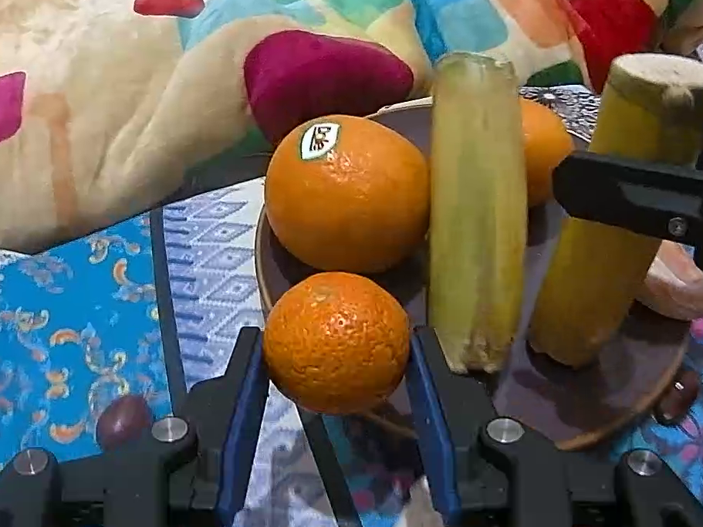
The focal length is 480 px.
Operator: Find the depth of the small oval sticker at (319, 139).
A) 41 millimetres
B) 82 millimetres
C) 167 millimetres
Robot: C) 167 millimetres
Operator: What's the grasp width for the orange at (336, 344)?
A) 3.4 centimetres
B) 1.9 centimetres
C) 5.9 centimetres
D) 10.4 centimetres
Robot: A) 3.4 centimetres
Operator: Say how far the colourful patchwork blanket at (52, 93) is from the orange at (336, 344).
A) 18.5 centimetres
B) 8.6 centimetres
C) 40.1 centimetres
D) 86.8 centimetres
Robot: C) 40.1 centimetres
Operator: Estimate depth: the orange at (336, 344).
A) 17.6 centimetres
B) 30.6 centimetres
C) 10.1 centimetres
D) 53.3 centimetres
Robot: C) 10.1 centimetres
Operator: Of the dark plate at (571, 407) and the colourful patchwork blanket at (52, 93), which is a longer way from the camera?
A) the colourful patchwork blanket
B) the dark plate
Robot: A) the colourful patchwork blanket
